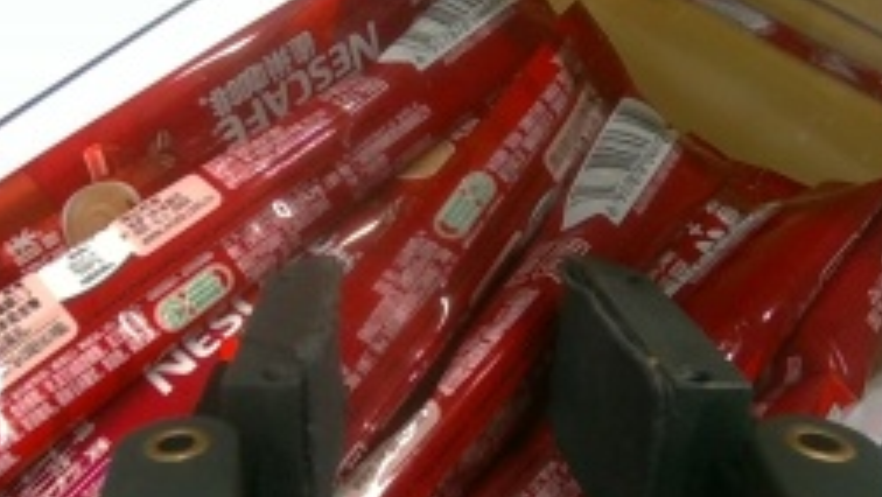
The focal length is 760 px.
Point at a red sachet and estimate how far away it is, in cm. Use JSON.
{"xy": [316, 40], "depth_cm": 13.8}
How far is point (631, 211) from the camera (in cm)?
12.9
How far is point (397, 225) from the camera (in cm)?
12.1
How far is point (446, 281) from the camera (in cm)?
11.4
